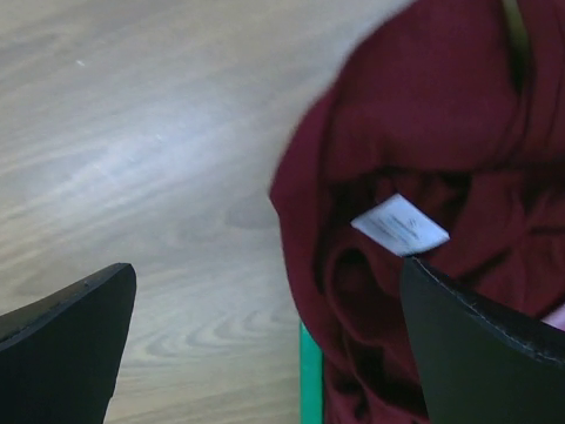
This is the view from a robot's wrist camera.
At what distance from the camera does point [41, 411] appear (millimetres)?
93
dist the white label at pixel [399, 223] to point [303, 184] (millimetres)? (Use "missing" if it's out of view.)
47
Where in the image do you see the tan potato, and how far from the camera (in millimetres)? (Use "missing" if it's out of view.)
missing
